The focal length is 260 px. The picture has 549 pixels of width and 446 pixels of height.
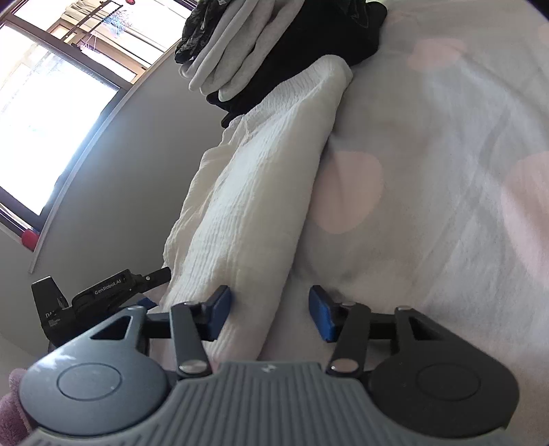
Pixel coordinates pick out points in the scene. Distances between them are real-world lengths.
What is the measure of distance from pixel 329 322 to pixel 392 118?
0.577ft

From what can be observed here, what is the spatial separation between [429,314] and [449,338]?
0.043m

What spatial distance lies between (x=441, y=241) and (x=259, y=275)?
0.339ft

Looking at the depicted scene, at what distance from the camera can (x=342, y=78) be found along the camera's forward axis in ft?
0.786

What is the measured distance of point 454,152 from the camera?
4.93 inches

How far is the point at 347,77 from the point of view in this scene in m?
0.249

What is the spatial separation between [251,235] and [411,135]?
0.136m

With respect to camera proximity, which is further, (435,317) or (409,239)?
(409,239)

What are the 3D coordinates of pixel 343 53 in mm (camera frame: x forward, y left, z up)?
(266, -95, 231)

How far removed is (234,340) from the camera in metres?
0.140

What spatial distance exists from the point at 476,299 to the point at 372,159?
5.12 inches

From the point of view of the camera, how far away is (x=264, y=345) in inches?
6.85

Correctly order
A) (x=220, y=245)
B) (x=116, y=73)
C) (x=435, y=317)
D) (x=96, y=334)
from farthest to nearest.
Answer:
(x=116, y=73) > (x=220, y=245) > (x=435, y=317) > (x=96, y=334)

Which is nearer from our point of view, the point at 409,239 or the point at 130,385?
the point at 130,385

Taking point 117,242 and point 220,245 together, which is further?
point 117,242

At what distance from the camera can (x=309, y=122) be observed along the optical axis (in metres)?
0.207

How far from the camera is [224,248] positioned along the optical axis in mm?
159

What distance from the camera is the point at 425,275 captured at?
113 mm

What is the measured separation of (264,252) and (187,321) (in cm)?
7.8

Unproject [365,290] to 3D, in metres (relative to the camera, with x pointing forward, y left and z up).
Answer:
(0.137, -0.054, -0.034)

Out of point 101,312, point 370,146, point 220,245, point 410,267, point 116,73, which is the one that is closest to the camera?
point 410,267

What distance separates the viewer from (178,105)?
114.0 cm

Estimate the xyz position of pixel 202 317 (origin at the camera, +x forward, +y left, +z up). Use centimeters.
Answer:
(9.4, 2.7, -3.4)
